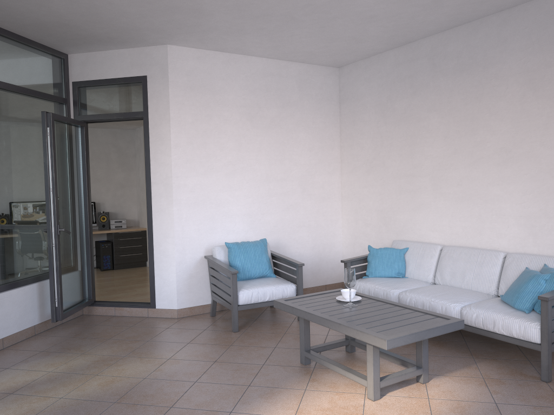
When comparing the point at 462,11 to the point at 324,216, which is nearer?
the point at 462,11

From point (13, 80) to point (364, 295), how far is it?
3.79m

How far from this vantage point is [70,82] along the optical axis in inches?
208

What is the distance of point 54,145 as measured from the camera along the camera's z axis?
4.59 metres

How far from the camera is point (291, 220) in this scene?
5886 mm

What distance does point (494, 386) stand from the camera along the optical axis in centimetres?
323

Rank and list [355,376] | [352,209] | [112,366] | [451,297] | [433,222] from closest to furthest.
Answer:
1. [355,376]
2. [112,366]
3. [451,297]
4. [433,222]
5. [352,209]

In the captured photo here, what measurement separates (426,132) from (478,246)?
1.31m

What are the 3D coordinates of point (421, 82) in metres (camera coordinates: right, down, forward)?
(1.53, -1.32, 5.09)

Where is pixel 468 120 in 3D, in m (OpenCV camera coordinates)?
(1.85, -0.84, 4.62)

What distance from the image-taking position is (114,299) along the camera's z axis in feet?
21.6

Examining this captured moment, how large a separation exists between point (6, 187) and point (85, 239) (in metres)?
1.08

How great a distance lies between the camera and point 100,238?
9352mm

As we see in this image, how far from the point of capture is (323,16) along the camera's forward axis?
14.1 ft

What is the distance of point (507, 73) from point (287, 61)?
2.53m

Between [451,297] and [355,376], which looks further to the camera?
[451,297]

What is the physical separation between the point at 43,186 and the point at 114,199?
15.2ft

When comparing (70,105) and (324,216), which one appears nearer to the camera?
(70,105)

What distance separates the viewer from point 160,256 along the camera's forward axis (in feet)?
16.9

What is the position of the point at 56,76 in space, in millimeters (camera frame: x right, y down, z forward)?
(-2357, -1402, 5129)

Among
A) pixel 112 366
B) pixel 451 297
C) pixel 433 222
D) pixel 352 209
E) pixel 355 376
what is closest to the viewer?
pixel 355 376

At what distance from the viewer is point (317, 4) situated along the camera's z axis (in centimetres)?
401

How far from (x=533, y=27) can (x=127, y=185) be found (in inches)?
302
